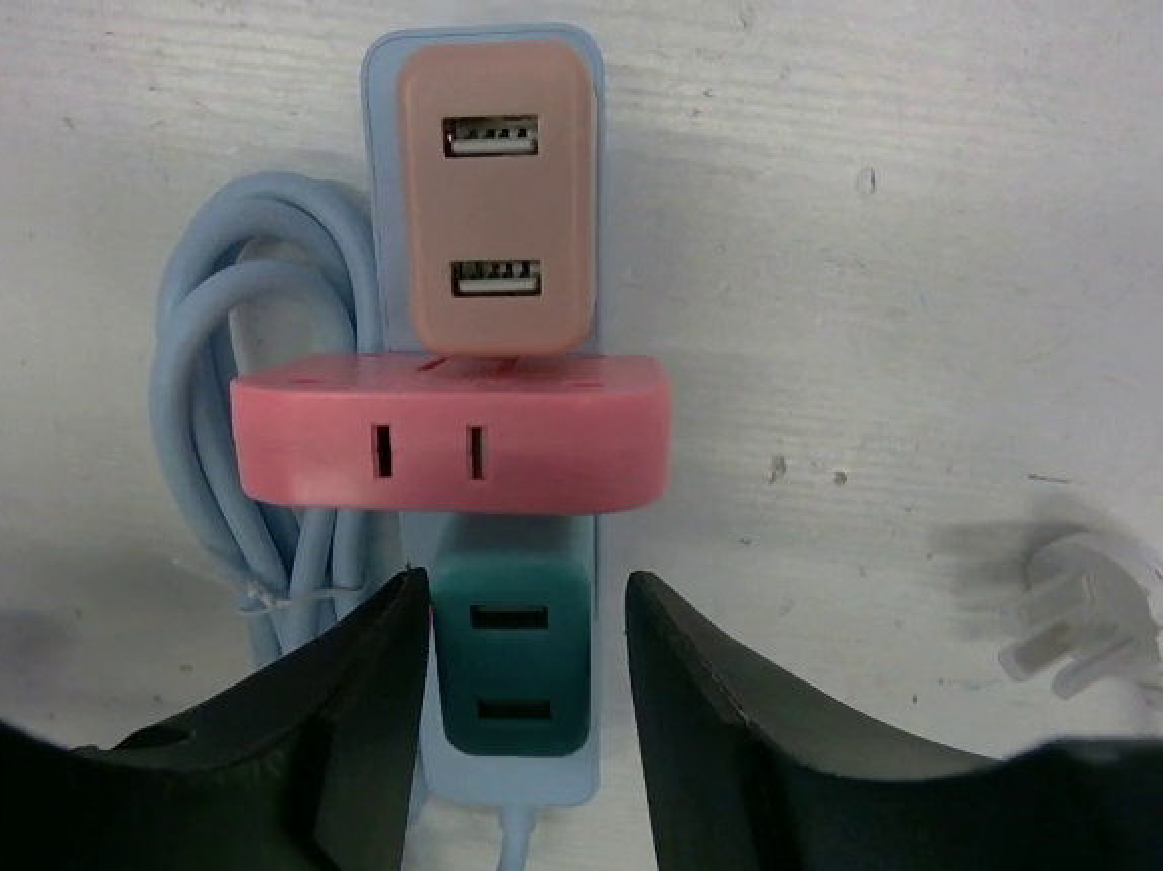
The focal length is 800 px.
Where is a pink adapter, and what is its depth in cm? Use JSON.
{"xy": [377, 432], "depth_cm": 10.6}
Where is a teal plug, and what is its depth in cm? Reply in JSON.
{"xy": [510, 575], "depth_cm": 12.5}
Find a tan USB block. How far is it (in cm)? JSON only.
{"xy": [498, 115], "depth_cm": 10.0}
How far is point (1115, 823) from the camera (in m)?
0.03
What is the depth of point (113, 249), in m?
0.18
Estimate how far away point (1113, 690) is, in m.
0.20
